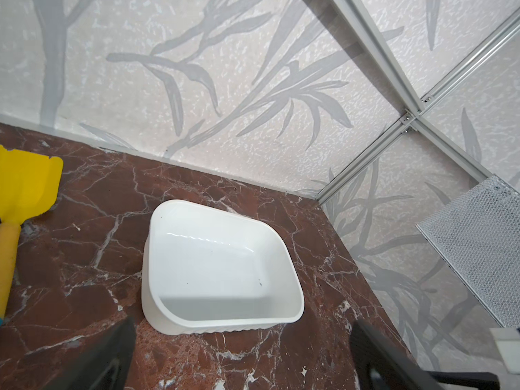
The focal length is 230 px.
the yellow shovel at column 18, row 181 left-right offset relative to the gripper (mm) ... 261 to the left
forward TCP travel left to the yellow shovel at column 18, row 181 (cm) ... 19
